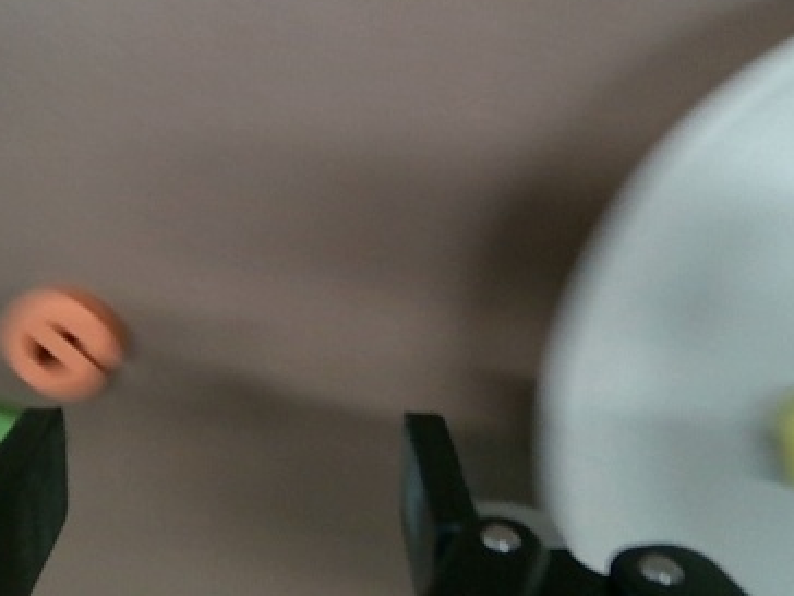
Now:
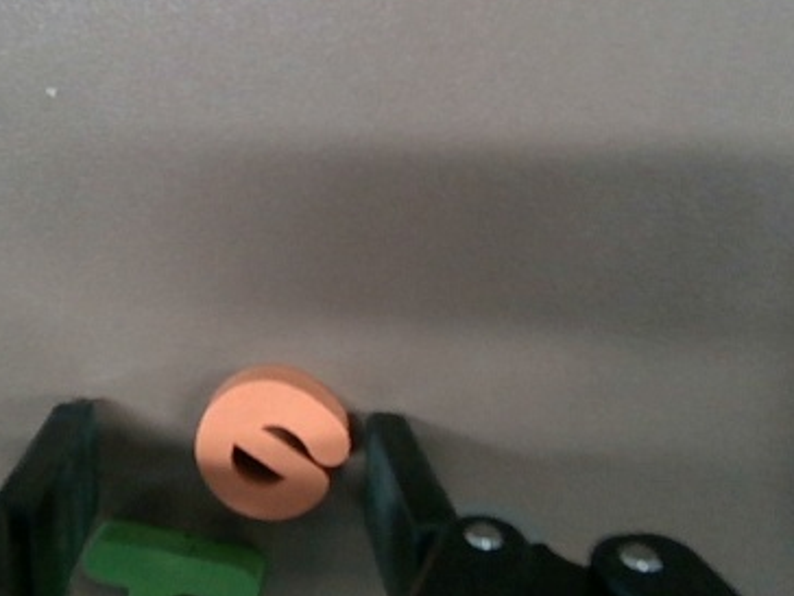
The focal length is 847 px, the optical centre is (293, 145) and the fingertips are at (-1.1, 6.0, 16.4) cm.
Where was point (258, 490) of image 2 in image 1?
[47, 372]
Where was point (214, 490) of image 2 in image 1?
[10, 363]
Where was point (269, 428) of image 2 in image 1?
[57, 330]
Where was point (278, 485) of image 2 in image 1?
[64, 373]
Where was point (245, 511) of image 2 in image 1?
[33, 385]
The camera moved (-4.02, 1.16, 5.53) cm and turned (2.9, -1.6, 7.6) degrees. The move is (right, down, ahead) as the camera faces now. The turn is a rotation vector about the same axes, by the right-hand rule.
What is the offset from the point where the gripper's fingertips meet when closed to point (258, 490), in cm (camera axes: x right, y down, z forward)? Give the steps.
Match in image 1: (47, 372)
Lens distortion: small
Without the rotation = (47, 372) rotated by (-2.9, 1.6, -7.6) degrees = (104, 446)
Parallax in x = 104 - 258 = -154 px
Pixels from centre = 104 - 293 = -189 px
Depth = (focal length × move right - pixels from centre × move ahead) / parallax = (847 × (-4.02) - (-189) × 5.53) / (-154) = (-3404.94 - (-1045.17)) / (-154) = -2359.77 / (-154) = 15.3 cm
Right of the camera = (x - centre x) × depth / focal length = (258 - 293) × 15.3 / 847 = -0.6 cm
Down from the camera = (y - centre y) × depth / focal length = (490 - 145) × 15.3 / 847 = 6.2 cm
From the fingertips = (right, down, depth) - fingertips = (-0.6, 6.2, 15.3) - (-1.1, 6.0, 16.4) = (0.5, 0.2, -1.1) cm
Between the fingers? yes
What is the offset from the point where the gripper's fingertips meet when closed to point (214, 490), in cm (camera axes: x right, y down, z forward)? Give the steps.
Match in image 1: (10, 363)
Lens distortion: small
Without the rotation = (10, 363) rotated by (-2.9, 1.6, -7.6) degrees = (66, 442)
Parallax in x = 66 - 214 = -148 px
Pixels from centre = 66 - 293 = -227 px
Depth = (focal length × move right - pixels from centre × move ahead) / parallax = (847 × (-4.02) - (-227) × 5.53) / (-148) = (-3404.94 - (-1255.31)) / (-148) = -2149.63 / (-148) = 14.5 cm
Right of the camera = (x - centre x) × depth / focal length = (214 - 293) × 14.5 / 847 = -1.4 cm
Down from the camera = (y - centre y) × depth / focal length = (490 - 145) × 14.5 / 847 = 5.9 cm
From the fingertips = (right, down, depth) - fingertips = (-1.4, 5.9, 14.5) - (-1.1, 6.0, 16.4) = (-0.3, -0.1, -1.9) cm
Between the fingers? yes
